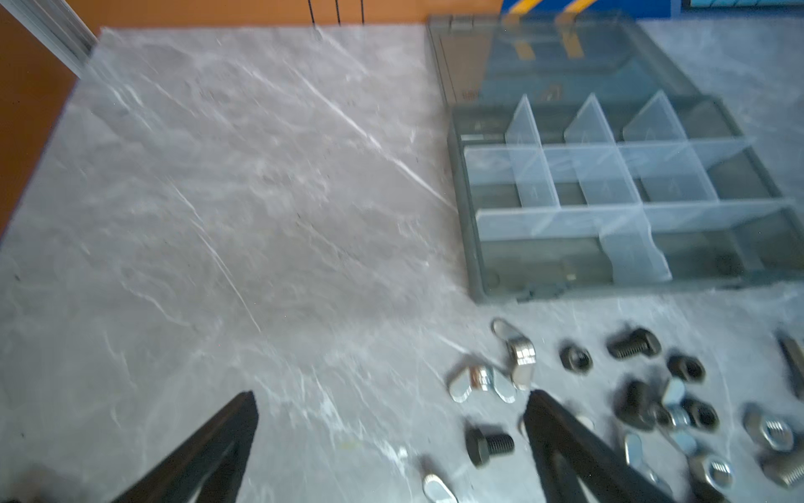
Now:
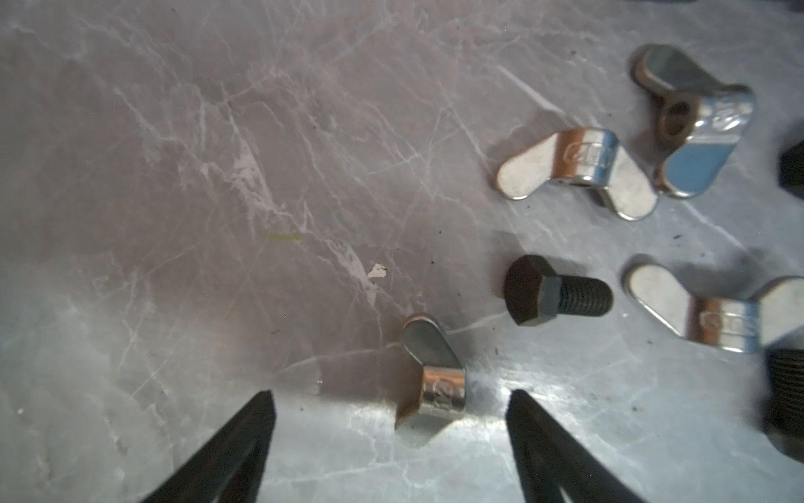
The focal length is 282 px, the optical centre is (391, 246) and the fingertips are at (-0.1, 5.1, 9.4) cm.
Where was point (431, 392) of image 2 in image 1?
out of view
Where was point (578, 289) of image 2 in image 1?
[496, 442]
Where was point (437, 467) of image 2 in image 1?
out of view
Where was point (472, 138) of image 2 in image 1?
[435, 372]
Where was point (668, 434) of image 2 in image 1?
out of view
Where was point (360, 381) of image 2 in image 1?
out of view
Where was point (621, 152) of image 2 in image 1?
[496, 372]
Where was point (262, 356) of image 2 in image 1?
out of view
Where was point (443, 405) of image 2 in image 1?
out of view
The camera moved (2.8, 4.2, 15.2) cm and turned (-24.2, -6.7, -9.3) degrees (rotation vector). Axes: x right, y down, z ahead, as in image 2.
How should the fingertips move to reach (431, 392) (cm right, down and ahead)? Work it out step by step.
Match in image 1: out of view, so can't triangulate
Depth by eye ≈ 10.5 cm
Right of the camera ≈ 1.5 cm
Down from the camera ≈ 5.1 cm
Offset = (right, down, depth) - fingertips = (1.5, 5.1, 10.5) - (-0.1, 5.1, 9.4) = (1.6, 0.0, 1.1) cm
Would closing now pinch that exact spot? maybe
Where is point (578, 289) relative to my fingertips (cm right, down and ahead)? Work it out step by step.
Match in image 1: (496, 442)
Lens distortion: small, but non-square pixels can throw off triangulation
Depth by eye ≈ 10.0 cm
Right of the camera = (x - centre x) * depth / focal length = (578 - 391) * 10.0 / 282 = 6.6 cm
Down from the camera = (y - centre y) * depth / focal length = (289 - 246) * 10.0 / 282 = 1.5 cm
Offset = (right, down, depth) - fingertips = (6.6, 1.5, 10.0) - (-0.1, 5.1, 9.4) = (6.7, -3.6, 0.6) cm
Would closing now pinch that exact spot? no
